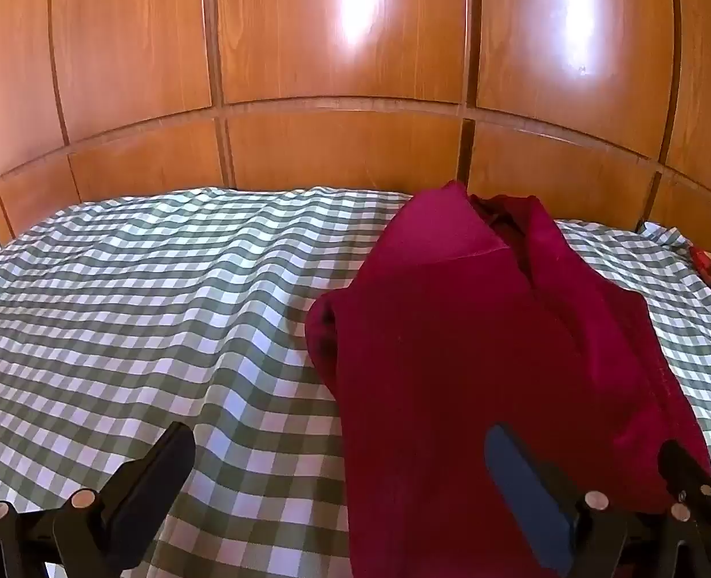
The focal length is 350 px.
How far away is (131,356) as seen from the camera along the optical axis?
9.69 inches

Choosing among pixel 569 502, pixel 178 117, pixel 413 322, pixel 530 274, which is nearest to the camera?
pixel 569 502

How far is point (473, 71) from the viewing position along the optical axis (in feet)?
1.432

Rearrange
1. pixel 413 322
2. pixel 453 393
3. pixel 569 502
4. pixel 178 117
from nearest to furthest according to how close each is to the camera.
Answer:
1. pixel 569 502
2. pixel 453 393
3. pixel 413 322
4. pixel 178 117

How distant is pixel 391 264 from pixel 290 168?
0.366 m

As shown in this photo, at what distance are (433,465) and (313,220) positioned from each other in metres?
0.331

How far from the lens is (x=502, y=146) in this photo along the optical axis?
0.497 metres

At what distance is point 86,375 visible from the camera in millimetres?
224

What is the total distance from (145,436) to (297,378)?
0.366ft

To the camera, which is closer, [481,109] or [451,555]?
[451,555]

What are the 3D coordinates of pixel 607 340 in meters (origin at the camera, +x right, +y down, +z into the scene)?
(0.175, 0.030, 0.198)

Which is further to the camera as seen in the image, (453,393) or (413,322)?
(413,322)

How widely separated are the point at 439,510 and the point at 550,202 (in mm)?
565

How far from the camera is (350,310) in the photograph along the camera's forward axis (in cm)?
22.8

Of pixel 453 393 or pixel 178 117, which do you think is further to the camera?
pixel 178 117

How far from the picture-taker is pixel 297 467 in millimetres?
175

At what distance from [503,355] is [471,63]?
45.3 cm

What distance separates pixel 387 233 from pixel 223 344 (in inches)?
6.59

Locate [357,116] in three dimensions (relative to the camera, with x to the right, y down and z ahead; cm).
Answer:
(0.6, -26.7, 50.1)

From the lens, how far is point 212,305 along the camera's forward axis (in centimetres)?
28.8

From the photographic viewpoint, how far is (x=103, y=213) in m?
0.487

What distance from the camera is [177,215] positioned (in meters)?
0.454

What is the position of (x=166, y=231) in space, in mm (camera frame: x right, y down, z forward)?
(-252, -84, 425)
